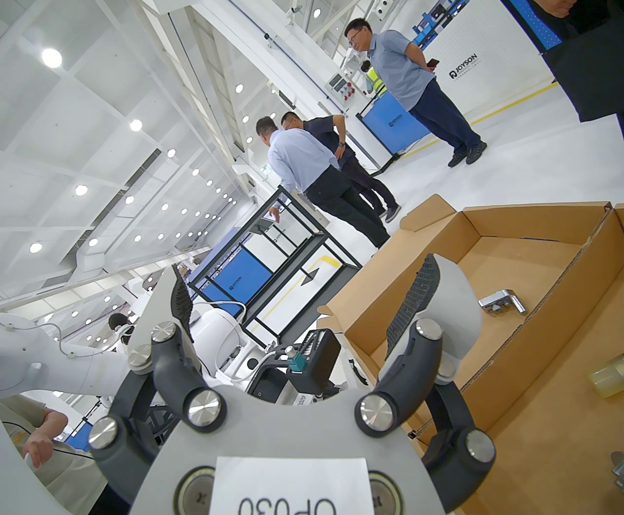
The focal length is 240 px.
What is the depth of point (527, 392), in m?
0.220
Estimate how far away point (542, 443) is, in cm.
18.4
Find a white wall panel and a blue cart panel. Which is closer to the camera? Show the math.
White wall panel: pixel (462, 68), depth ≈ 258.9 cm
Blue cart panel: pixel (395, 122), depth ≈ 385.6 cm
Comparison: 258.9 < 385.6
Closer to the camera: white wall panel
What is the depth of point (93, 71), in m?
2.638
